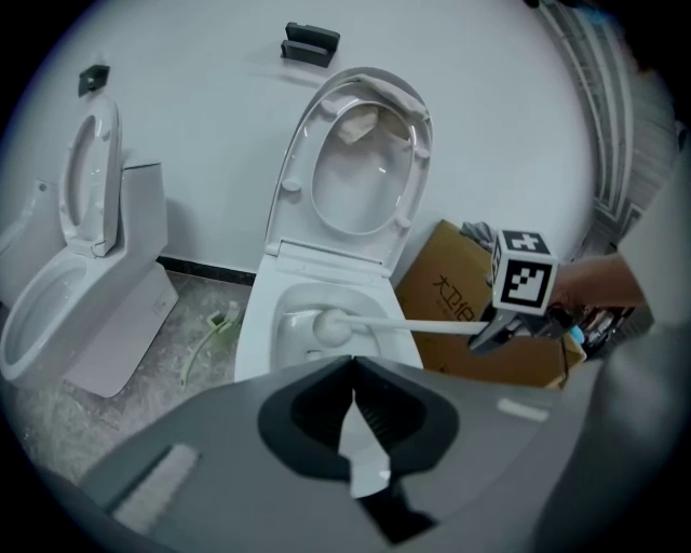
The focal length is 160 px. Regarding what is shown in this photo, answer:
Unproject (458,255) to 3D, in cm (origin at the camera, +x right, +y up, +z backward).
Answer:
(46.8, 8.8, -62.2)

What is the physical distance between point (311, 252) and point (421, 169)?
367 mm

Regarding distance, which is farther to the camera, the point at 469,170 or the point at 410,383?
the point at 469,170

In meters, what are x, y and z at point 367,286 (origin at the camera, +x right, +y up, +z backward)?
(0.051, -0.030, -0.449)

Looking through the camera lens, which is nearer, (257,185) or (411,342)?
(411,342)

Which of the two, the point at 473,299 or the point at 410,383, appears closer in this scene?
the point at 410,383

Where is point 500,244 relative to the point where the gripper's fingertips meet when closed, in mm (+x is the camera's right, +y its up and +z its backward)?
(170, 90, -40)

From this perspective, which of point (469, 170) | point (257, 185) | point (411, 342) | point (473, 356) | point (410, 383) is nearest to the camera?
point (410, 383)

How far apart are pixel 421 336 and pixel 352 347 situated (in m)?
0.438

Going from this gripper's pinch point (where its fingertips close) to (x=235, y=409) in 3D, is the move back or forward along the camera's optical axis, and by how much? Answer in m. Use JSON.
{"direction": "back", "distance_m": 0.070}

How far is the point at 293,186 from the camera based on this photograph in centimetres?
32.0

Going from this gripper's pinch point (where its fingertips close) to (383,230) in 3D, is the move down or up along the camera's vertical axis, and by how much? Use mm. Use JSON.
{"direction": "up", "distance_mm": 180}

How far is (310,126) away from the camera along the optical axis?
0.885ft

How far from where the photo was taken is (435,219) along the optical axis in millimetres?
744

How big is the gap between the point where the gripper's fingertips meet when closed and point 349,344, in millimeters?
406

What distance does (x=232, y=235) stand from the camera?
2.066ft

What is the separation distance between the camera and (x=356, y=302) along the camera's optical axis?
44.9 cm

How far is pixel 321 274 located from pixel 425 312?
584 millimetres

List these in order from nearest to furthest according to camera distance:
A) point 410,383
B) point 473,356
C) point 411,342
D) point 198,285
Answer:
point 410,383 < point 411,342 < point 473,356 < point 198,285

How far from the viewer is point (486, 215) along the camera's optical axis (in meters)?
0.758

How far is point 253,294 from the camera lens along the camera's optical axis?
0.295m

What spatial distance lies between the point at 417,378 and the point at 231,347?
735mm

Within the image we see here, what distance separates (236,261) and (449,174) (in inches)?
42.90

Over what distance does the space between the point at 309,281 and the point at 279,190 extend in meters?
0.223

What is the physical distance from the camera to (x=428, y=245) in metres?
0.805

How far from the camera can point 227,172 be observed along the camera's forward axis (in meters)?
0.471

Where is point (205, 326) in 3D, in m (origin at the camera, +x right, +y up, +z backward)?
(-0.617, -0.219, -0.553)
